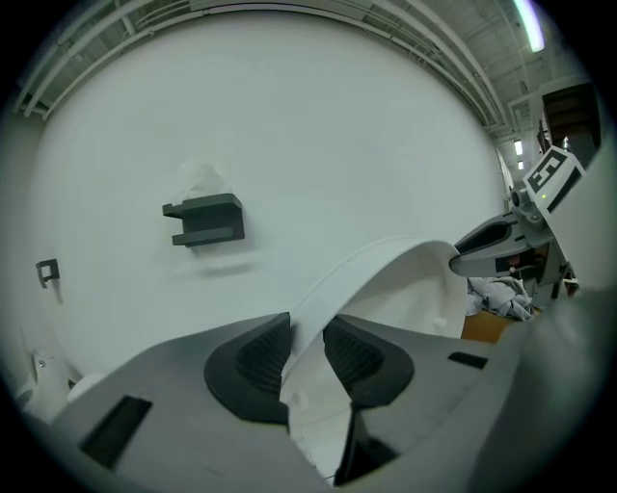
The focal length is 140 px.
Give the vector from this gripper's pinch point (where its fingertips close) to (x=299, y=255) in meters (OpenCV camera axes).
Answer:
(-0.034, -0.020, 0.295)

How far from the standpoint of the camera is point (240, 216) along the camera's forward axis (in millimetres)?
354

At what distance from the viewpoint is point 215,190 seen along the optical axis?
0.984ft

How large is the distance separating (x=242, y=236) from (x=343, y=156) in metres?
0.391

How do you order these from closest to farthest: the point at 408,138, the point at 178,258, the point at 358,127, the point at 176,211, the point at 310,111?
the point at 176,211 → the point at 178,258 → the point at 310,111 → the point at 358,127 → the point at 408,138

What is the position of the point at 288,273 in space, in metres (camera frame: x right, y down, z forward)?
(-0.055, 0.085, 0.401)

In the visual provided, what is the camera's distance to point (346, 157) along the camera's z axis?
421 millimetres

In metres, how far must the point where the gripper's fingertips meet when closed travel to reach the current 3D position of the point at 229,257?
0.331

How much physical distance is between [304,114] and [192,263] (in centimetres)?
56.5

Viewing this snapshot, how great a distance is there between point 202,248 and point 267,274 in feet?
0.623

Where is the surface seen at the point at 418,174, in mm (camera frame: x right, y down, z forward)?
(480, -301, 508)

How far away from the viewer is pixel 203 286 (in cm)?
34.4

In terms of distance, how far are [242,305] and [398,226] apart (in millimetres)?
585

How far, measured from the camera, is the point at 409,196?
0.495 metres

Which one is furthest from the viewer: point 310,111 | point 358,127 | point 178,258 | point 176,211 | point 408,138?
point 408,138

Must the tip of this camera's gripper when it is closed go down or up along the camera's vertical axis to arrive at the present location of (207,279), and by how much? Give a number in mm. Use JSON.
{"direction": "down", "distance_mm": 45}

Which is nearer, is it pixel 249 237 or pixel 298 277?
pixel 249 237

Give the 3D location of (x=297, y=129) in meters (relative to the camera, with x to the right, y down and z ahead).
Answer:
(-0.034, -0.351, 0.378)

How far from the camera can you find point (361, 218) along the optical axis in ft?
1.457

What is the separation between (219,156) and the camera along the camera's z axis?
33.0 cm

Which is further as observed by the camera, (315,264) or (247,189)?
(315,264)

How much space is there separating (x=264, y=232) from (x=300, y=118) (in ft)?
1.241

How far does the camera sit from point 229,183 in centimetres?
34.5

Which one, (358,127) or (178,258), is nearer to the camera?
(178,258)

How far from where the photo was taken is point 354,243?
444mm

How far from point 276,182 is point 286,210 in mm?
83

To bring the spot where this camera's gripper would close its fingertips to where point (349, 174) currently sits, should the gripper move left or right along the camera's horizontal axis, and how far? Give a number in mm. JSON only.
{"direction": "right", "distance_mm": 122}
